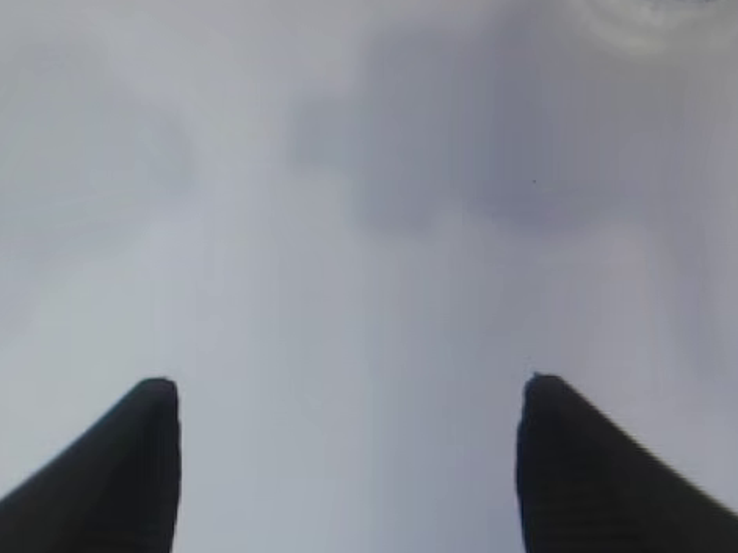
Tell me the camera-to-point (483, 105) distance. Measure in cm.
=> 25.8
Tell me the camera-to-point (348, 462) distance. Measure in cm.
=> 26.7
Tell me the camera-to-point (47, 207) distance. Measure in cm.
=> 24.4
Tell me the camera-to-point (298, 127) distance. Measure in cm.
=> 25.1
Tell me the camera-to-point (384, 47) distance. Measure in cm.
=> 25.1
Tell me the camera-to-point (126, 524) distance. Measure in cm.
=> 9.4
